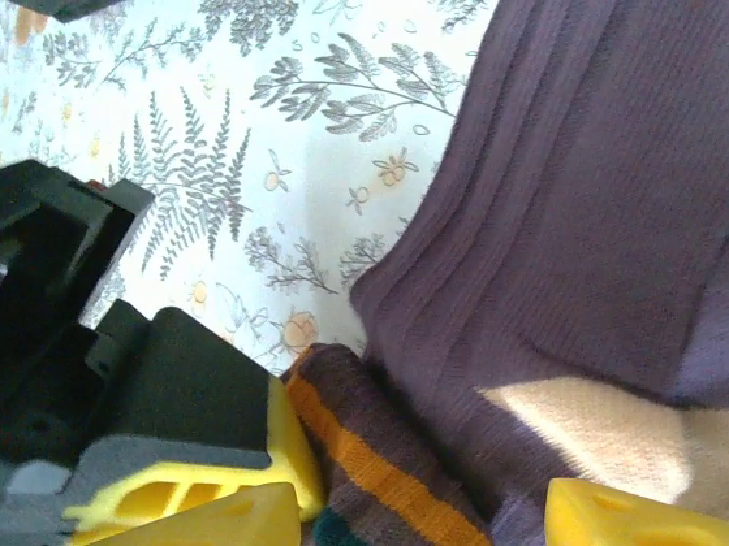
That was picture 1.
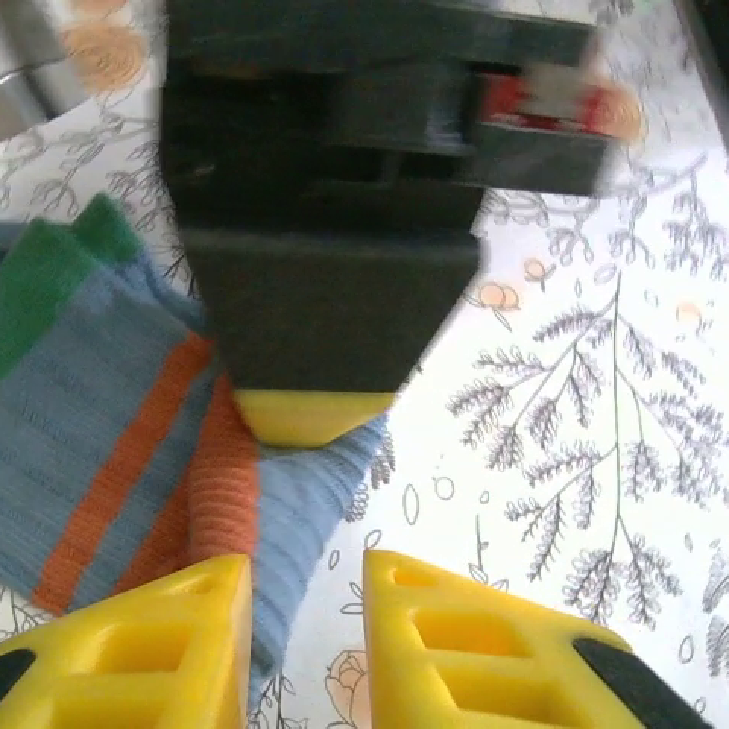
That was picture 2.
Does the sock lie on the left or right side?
Left.
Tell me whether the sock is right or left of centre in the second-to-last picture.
Right.
